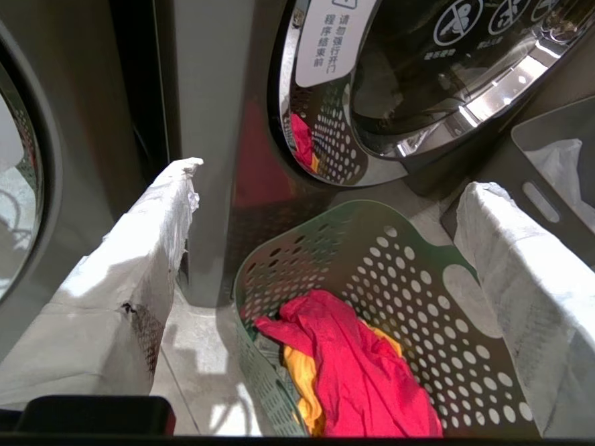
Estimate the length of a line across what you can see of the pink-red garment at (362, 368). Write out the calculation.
True size ≈ 13.6 cm
Opposite edges: (317, 397), (393, 350)
Apparent size = √((393 - 317)² + (397 - 350)²) = 89 px
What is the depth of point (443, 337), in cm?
59.7
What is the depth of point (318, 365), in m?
0.620
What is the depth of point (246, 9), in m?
0.283
